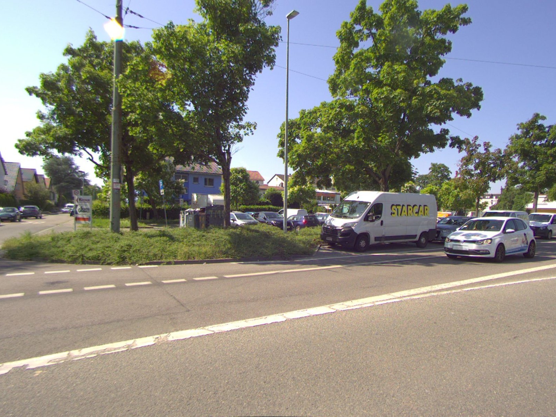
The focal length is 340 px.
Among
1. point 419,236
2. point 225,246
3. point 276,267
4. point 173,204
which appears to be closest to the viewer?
point 276,267

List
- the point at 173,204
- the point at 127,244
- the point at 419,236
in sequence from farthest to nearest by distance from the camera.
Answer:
the point at 173,204, the point at 419,236, the point at 127,244

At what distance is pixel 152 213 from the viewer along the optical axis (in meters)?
40.6

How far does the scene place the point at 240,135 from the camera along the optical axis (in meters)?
14.8

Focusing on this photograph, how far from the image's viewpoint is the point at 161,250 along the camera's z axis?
10090 millimetres

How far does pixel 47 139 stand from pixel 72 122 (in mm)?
1588

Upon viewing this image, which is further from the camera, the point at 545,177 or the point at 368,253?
the point at 545,177

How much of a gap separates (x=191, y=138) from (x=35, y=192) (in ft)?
237

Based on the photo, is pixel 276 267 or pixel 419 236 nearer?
pixel 276 267

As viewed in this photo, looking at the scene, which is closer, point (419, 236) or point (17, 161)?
point (419, 236)

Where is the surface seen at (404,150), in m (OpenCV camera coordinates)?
(7.88, -3.44, 21.54)

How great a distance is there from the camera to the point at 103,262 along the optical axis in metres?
9.24

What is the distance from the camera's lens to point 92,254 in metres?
9.61

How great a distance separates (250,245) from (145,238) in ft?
11.4

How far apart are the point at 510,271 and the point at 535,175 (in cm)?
2581

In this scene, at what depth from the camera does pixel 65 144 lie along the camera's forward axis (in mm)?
15835

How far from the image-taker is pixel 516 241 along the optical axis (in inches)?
473

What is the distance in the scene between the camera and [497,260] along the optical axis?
10833 mm

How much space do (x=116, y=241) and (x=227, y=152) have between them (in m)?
5.69

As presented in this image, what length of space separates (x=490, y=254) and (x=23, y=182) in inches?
3218

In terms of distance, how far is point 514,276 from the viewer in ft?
26.4

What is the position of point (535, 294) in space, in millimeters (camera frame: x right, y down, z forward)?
(4710, 1512, 6341)

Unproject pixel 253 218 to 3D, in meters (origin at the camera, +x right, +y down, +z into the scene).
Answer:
(-1.12, 0.45, 15.30)
